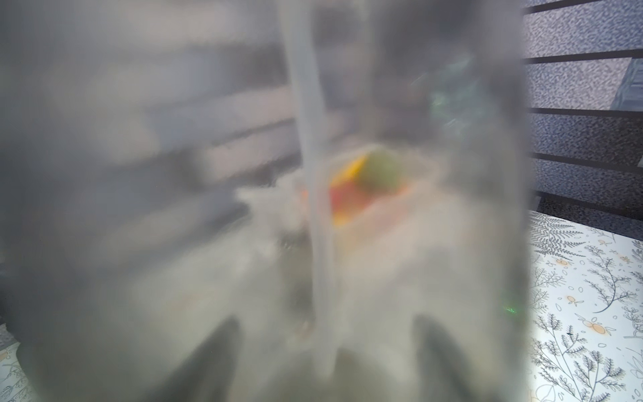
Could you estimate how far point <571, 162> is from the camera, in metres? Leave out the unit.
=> 0.480
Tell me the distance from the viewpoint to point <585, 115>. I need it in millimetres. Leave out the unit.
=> 442
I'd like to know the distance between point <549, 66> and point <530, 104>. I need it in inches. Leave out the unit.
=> 2.7
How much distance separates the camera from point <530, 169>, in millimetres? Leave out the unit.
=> 534
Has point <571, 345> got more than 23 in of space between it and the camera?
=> no
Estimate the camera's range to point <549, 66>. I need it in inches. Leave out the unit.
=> 17.9
